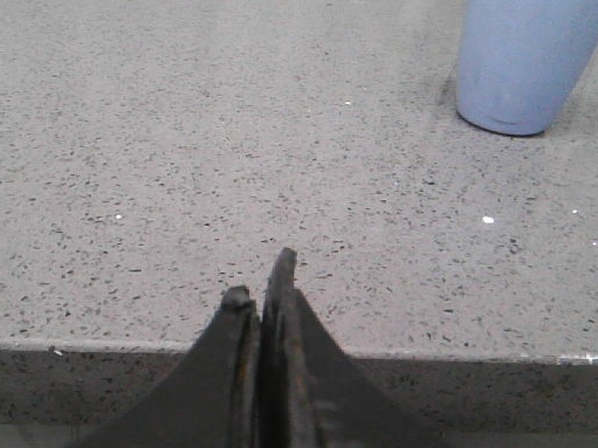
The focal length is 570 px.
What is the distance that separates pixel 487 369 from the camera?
0.19m

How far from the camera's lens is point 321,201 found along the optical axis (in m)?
0.26

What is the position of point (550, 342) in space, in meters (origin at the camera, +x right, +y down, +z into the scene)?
(0.084, 0.039, 0.201)

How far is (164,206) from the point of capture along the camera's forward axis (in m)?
0.24

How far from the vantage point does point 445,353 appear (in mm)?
192

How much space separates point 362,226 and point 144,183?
0.329ft

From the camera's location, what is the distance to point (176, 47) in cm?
42.1

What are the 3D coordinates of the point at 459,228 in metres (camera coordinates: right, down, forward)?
(0.069, 0.002, 0.252)

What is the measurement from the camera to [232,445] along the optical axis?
2.67 inches

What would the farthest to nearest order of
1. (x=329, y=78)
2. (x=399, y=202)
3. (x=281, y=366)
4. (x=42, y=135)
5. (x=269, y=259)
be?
(x=329, y=78) > (x=42, y=135) > (x=399, y=202) > (x=269, y=259) > (x=281, y=366)

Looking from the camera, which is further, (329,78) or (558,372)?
(329,78)

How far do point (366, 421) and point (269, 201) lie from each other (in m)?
0.19

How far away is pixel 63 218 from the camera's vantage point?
231mm

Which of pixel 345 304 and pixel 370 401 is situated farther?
pixel 345 304

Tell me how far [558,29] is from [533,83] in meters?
0.03

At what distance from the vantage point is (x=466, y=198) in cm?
27.5

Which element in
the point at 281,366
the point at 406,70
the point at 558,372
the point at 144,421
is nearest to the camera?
the point at 144,421

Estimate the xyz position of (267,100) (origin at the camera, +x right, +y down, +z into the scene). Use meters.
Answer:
(-0.020, -0.077, 0.353)

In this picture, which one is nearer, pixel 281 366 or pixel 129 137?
pixel 281 366

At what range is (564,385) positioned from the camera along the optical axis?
0.20m

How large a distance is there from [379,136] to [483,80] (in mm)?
65

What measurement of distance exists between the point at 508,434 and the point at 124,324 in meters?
0.14

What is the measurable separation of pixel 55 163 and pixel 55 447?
0.423ft
